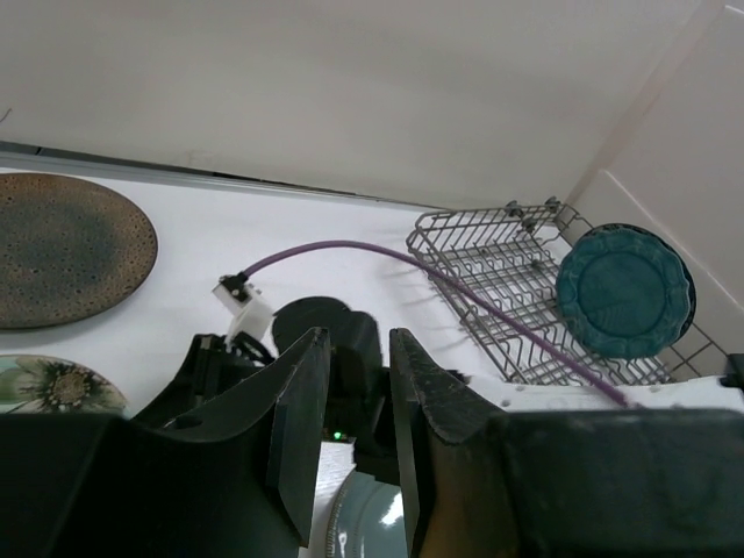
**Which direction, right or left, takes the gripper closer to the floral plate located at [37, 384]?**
left

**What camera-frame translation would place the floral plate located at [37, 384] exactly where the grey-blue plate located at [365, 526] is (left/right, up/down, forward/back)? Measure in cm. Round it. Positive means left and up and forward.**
[-29, -14, 3]

